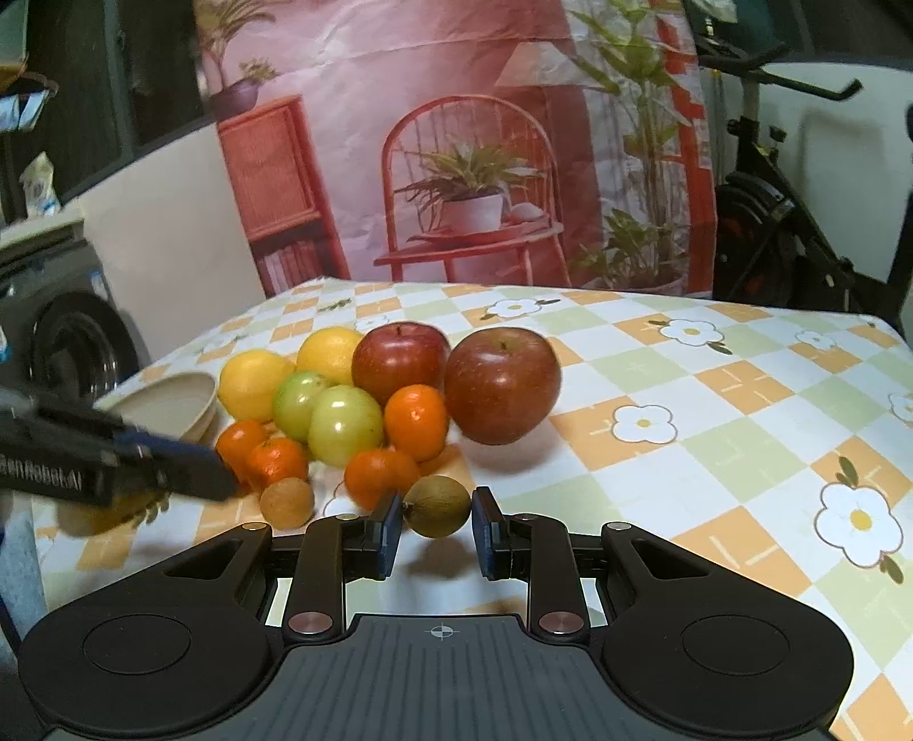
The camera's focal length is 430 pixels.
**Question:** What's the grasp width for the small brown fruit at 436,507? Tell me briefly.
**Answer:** 2 cm, roughly.

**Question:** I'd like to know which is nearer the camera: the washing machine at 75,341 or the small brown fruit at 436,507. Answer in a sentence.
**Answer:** The small brown fruit is closest.

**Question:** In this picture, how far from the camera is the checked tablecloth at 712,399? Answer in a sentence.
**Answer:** The checked tablecloth at 712,399 sits about 23 cm away.

